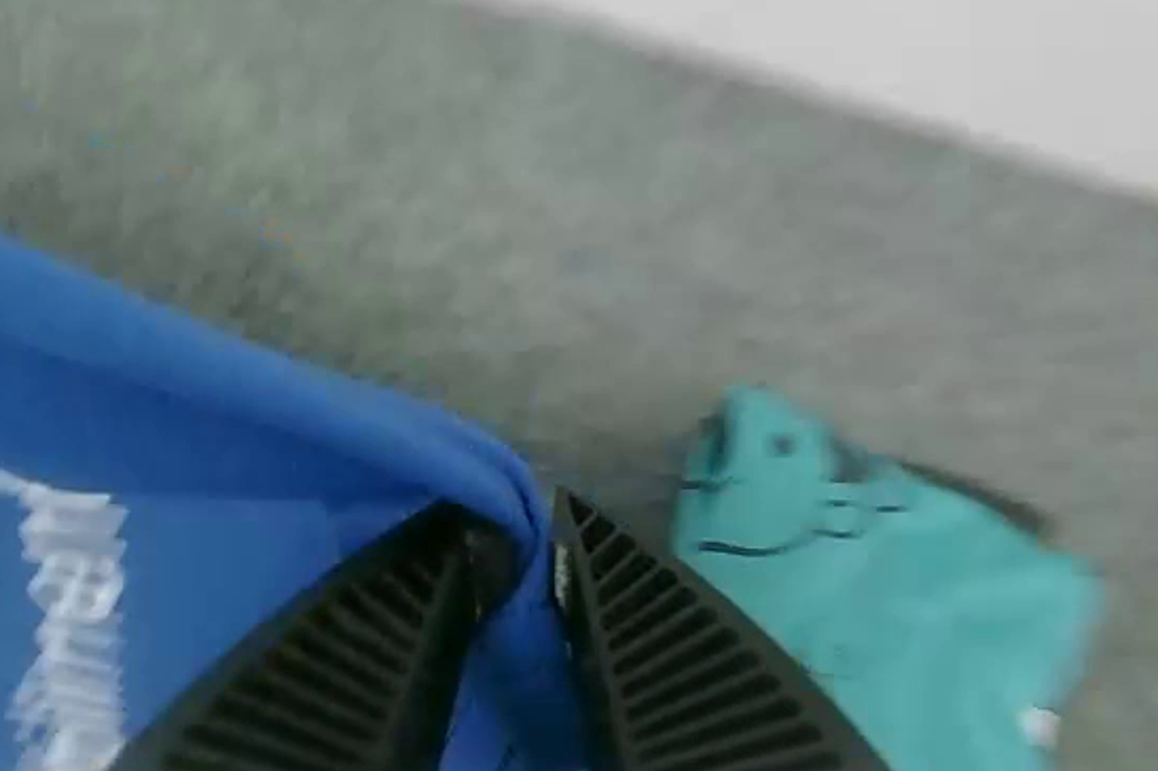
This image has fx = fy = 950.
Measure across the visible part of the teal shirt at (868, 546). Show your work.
Real size: about 18.8 cm
Opposite edges: (723, 402), (1055, 732)
Size in the image = sqrt((1055 - 723)^2 + (732 - 402)^2) = 468 px
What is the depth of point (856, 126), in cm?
51.5
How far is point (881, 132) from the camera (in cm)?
52.0
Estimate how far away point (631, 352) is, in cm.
40.4
